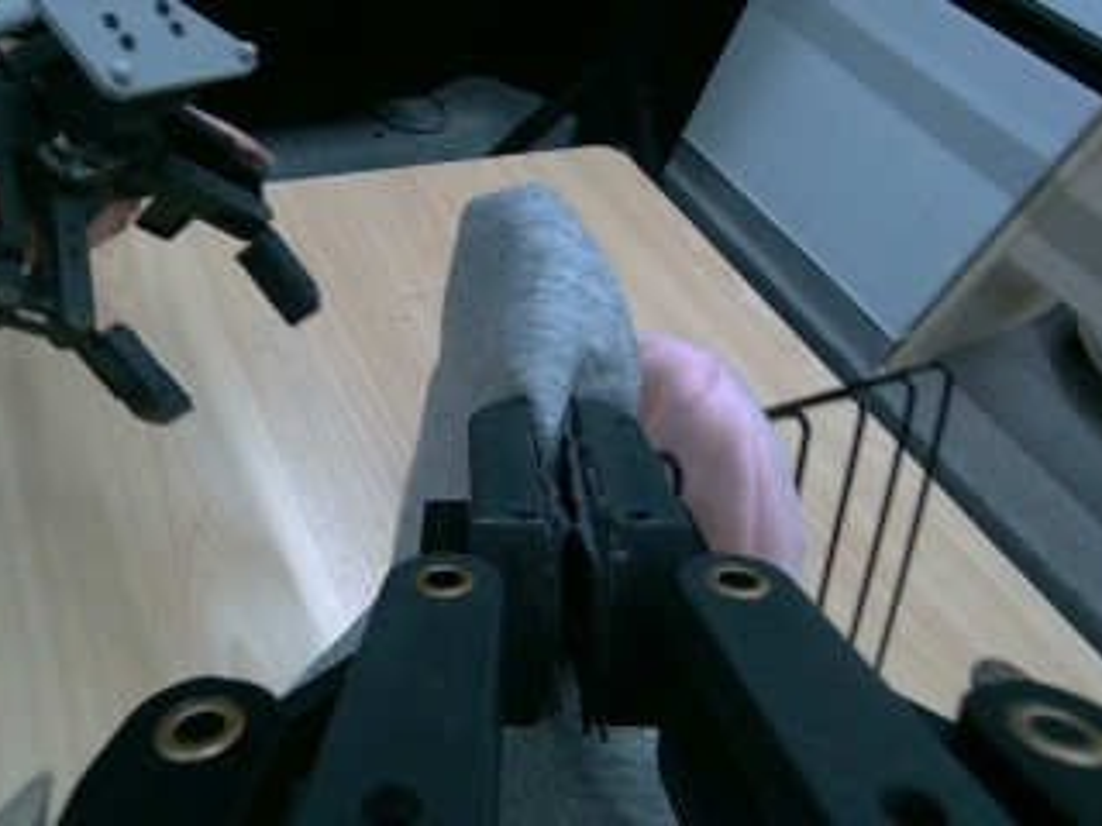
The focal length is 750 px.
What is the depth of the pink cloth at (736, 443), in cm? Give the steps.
Actual span: about 3.3 cm
Opposite edges: (684, 473), (771, 424)
Apparent span = sqrt((771 - 684)^2 + (473 - 424)^2) = 100 px
Depth = focal length * actual span / apparent span = 750 * 3.3 / 100 = 24.8 cm
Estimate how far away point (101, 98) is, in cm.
24.4
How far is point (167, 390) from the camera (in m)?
0.266
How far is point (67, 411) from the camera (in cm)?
42.4
